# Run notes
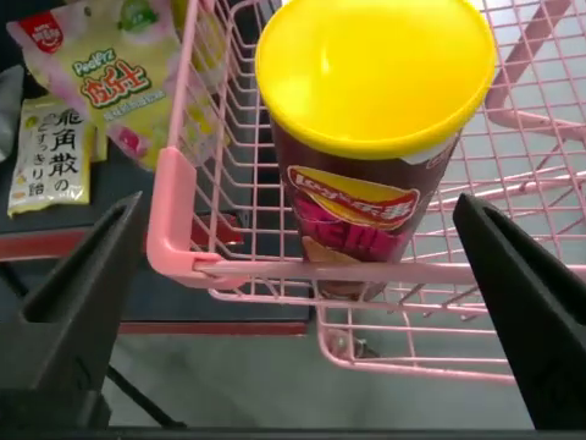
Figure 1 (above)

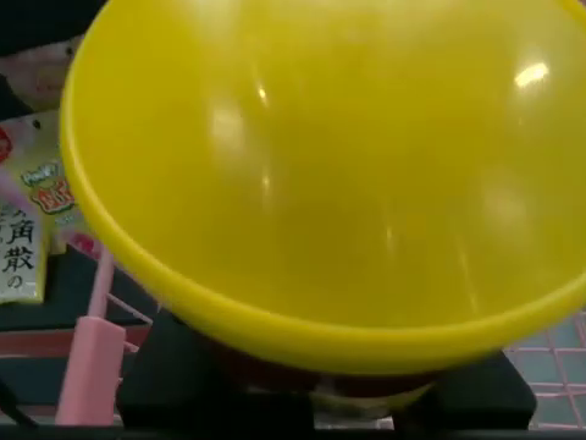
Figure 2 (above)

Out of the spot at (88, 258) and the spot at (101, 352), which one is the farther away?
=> The spot at (88, 258)
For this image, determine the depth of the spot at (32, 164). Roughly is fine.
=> 14 inches
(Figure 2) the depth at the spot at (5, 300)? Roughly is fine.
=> 19 inches
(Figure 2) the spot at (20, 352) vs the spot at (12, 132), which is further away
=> The spot at (20, 352)
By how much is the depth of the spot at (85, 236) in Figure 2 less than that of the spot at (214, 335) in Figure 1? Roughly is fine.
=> 20 inches
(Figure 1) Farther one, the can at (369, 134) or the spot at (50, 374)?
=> The can at (369, 134)
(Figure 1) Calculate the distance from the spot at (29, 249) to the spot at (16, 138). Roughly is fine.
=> 7 inches
